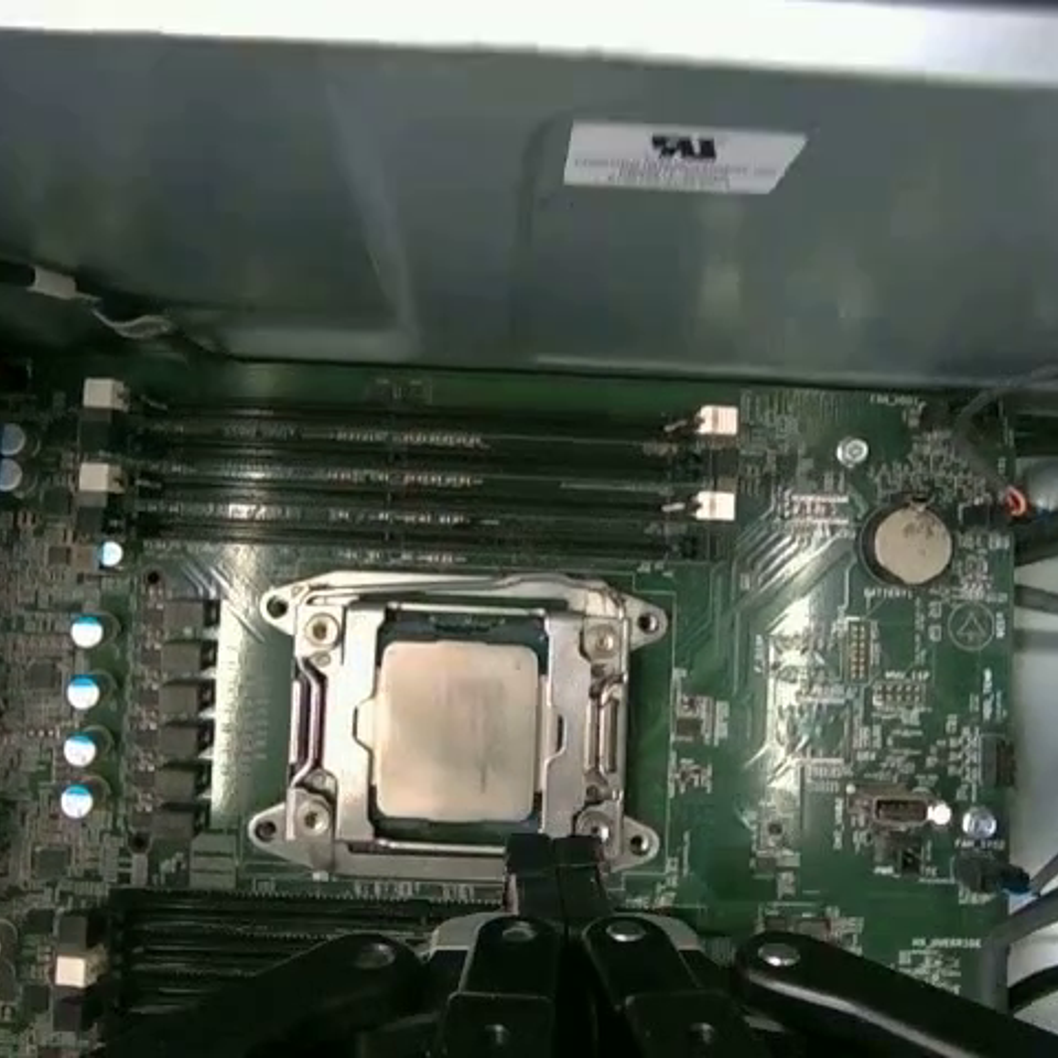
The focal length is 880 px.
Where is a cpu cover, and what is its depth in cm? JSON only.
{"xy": [587, 739], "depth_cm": 21.5}
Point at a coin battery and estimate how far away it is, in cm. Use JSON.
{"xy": [907, 541], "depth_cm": 22.0}
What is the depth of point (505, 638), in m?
0.218
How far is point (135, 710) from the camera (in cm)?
21.9
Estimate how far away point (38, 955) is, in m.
0.215
